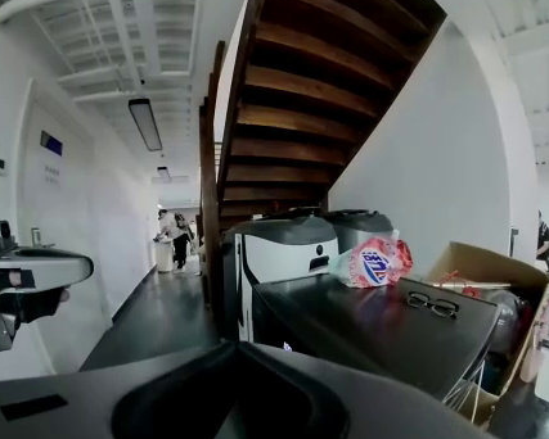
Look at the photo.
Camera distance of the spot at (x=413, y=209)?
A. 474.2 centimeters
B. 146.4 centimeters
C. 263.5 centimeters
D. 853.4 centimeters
B. 146.4 centimeters
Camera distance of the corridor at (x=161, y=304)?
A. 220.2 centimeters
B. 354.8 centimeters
A. 220.2 centimeters
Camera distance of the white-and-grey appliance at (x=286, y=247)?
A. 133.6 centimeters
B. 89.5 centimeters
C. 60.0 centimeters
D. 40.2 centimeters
B. 89.5 centimeters
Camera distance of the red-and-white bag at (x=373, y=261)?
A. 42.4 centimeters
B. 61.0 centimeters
B. 61.0 centimeters
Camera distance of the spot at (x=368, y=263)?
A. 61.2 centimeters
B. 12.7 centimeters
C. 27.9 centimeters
A. 61.2 centimeters
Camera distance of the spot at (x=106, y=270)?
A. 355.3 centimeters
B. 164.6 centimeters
B. 164.6 centimeters
